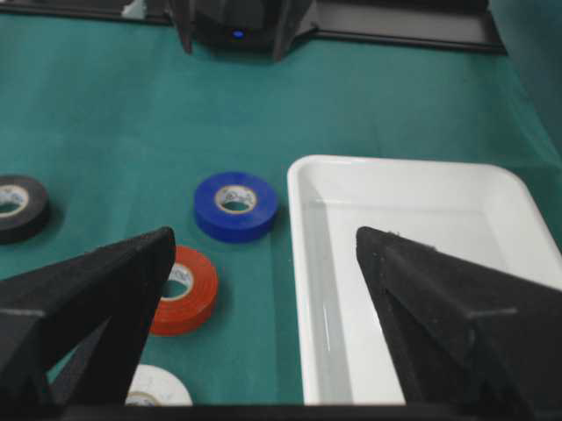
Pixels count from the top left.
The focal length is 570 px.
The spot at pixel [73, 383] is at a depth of 11.8 centimeters.
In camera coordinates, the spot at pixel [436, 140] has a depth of 62.4 centimeters.
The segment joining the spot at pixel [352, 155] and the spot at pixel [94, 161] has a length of 25.5 centimeters.
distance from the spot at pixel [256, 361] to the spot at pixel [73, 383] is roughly 29.9 centimeters
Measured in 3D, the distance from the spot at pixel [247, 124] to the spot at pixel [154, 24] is 23.2 centimeters.
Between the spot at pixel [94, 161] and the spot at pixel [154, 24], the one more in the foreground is the spot at pixel [94, 161].
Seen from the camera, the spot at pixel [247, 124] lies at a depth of 60.5 centimeters.
